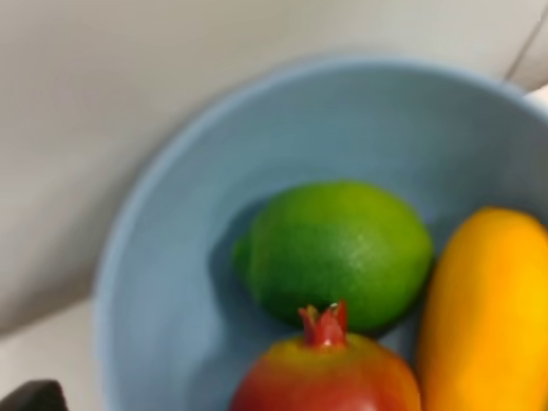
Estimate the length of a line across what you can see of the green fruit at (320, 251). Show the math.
Physical span ≈ 8.3 cm
Edge pixels: (237, 242), (430, 265)
Span in pixels = sqrt((430 - 237)^2 + (265 - 242)^2) = 194 px
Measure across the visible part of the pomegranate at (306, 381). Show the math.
Physical span ≈ 6.3 cm
Edge pixels: (243, 381), (415, 381)
Span in pixels = 415 - 243 = 172 px
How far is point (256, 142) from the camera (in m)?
0.268
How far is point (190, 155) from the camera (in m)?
0.242
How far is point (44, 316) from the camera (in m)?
0.285
